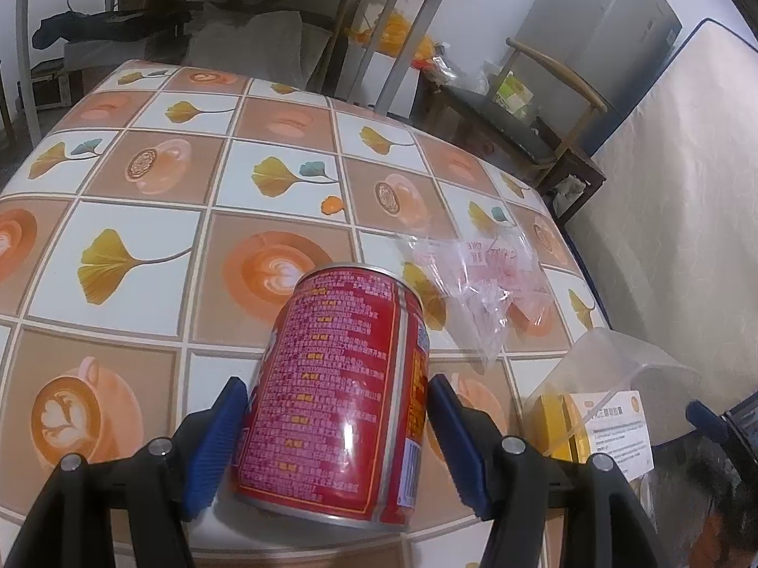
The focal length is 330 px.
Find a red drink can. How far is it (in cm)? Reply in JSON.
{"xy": [336, 404], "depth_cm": 8.6}
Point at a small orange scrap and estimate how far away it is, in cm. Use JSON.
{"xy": [333, 204], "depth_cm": 22.9}
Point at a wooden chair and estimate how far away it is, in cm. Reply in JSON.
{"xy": [567, 73], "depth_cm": 74.3}
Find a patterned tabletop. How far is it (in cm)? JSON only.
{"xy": [120, 258], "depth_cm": 15.7}
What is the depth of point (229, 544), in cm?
10.3
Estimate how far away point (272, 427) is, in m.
0.085
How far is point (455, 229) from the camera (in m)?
0.260
